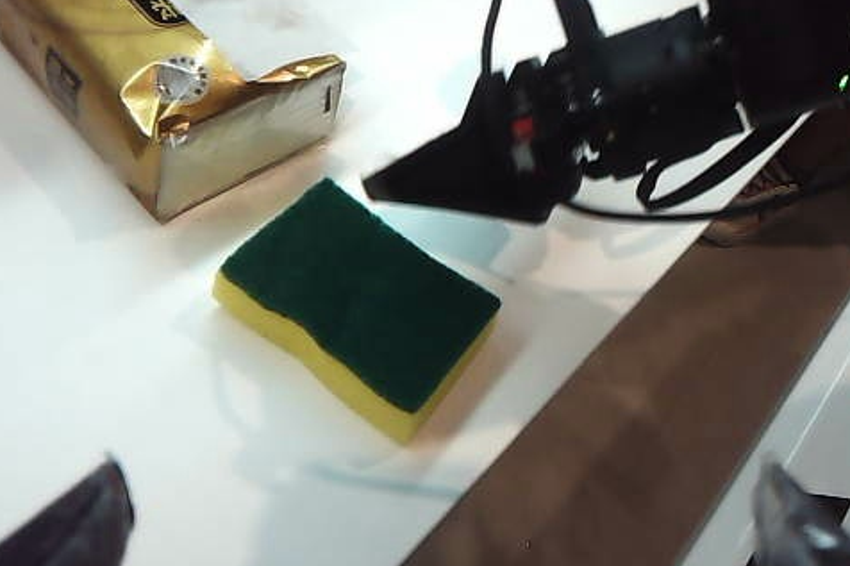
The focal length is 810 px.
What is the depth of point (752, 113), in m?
0.31
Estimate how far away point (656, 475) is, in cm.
120.4
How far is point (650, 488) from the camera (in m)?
1.19
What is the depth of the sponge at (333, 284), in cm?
34.8
